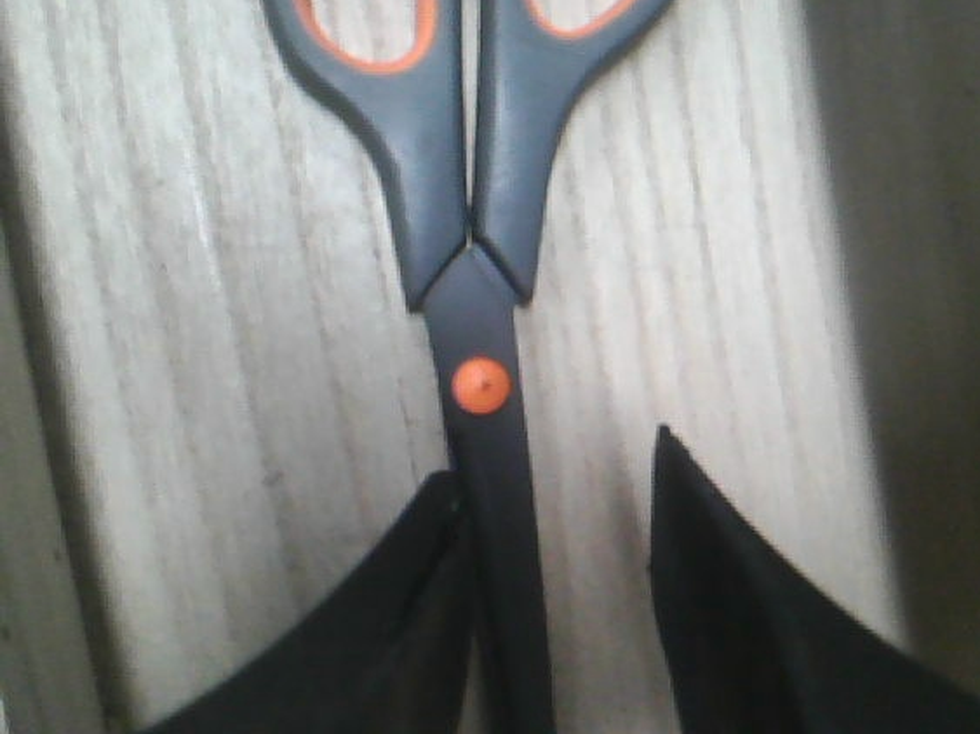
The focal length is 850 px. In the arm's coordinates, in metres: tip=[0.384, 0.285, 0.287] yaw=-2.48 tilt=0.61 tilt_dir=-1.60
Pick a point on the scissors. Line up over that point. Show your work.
Scissors: at (470, 230)
Going straight down, the gripper lands at: (487, 499)
Gap right in the picture ≈ -0.004 m
Gap up in the picture ≈ 0.047 m
Picture right, in the arm's axes = (cos(yaw), sin(yaw)) = (cos(-2.48), sin(-2.48)) = (-0.789, -0.614)
Picture up, in the arm's axes = (-sin(yaw), cos(yaw)) = (0.614, -0.789)
Move = gap right × picture right + gap up × picture up = -0.004 × (-0.789, -0.614) + 0.047 × (0.614, -0.789) = (0.032, -0.035) m
Goal = tip + move = (0.384, 0.285) + (0.032, -0.035) = (0.416, 0.250) m
Length of the move = √(0.032² + (-0.035)²) = 0.047 m
Already lined up (within 0.02 m)? 0.047 ≥ 0.02, so no
